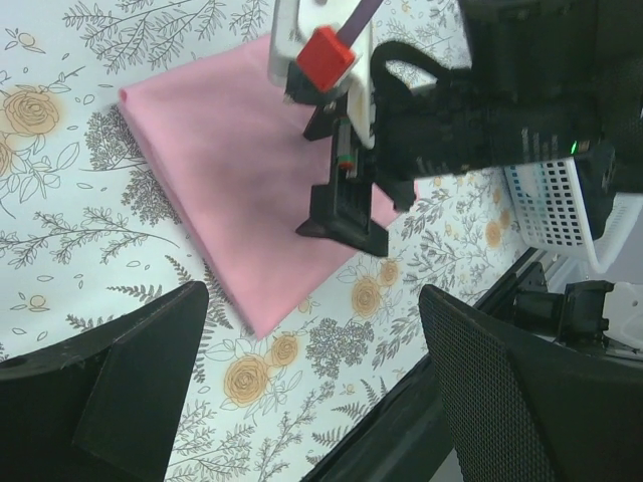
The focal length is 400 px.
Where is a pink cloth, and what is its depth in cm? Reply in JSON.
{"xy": [226, 151], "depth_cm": 30.3}
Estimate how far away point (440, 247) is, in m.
0.48
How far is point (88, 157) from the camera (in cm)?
25.4
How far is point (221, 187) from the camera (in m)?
0.30
